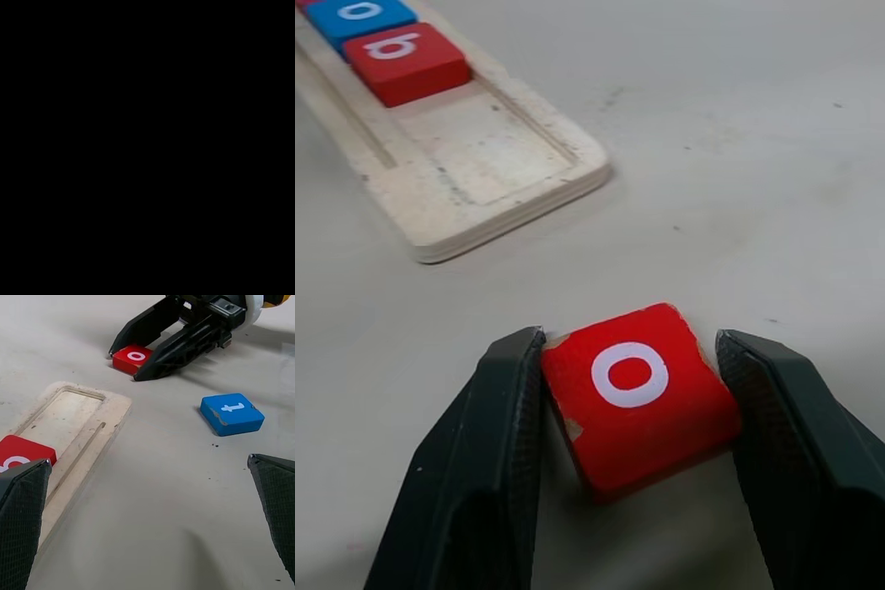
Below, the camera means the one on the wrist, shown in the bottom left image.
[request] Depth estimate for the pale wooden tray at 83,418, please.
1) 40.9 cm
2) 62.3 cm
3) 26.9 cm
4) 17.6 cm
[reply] 4
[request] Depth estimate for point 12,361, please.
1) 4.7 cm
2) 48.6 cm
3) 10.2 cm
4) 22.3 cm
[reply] 4
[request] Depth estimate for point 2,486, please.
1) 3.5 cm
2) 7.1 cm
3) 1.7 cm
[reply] 2
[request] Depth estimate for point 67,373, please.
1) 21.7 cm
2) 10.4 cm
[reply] 1
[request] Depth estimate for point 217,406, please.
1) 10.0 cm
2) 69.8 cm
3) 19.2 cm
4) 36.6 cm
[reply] 3
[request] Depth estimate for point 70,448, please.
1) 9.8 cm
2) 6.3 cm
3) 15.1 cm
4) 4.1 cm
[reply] 3
